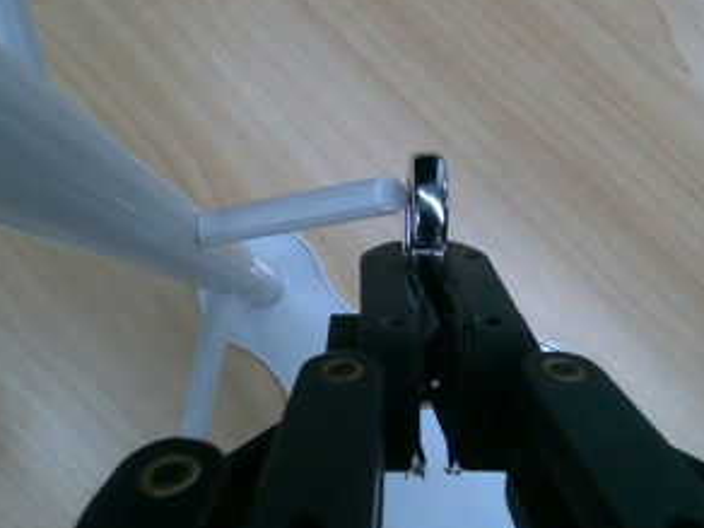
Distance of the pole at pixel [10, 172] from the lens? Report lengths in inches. 2.7
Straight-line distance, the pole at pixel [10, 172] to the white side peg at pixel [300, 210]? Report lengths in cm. 4.9
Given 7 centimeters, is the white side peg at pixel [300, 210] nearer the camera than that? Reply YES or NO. NO
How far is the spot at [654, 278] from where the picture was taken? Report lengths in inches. 9.9
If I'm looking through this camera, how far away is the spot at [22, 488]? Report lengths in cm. 25.3
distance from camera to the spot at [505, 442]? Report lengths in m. 0.079
